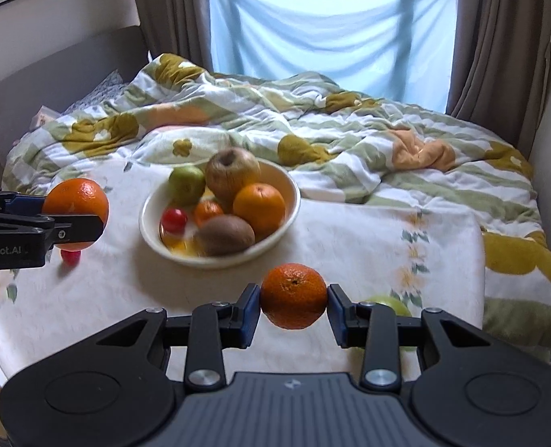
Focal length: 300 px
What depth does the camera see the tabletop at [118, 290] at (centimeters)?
approx. 30.1 centimeters
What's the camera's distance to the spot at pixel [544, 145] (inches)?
approx. 30.5 inches
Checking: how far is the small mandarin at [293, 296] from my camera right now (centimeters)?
approx. 12.7 centimeters
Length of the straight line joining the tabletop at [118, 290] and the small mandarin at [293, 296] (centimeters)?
approx. 25.9 centimeters
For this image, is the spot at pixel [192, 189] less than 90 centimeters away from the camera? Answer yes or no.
yes
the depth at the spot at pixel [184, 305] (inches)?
approx. 11.3 inches
